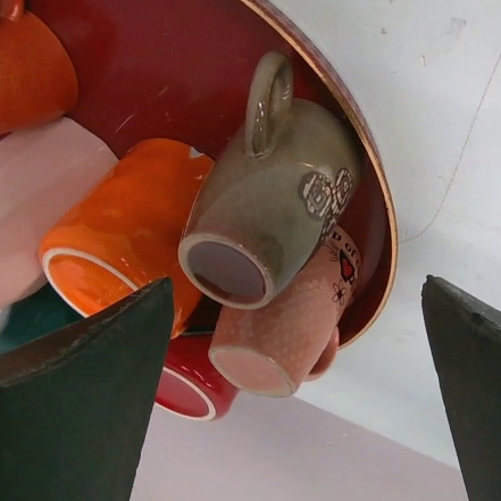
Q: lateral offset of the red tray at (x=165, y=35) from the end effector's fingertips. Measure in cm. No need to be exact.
6 centimeters to the left
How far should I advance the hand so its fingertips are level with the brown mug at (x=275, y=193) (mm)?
38 millimeters
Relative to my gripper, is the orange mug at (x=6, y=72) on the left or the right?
left
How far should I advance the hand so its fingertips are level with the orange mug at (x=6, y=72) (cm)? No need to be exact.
12 centimeters
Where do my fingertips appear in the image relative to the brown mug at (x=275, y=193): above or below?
below
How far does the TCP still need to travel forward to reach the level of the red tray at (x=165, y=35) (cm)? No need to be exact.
12 centimeters
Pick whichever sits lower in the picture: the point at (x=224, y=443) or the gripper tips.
the point at (x=224, y=443)
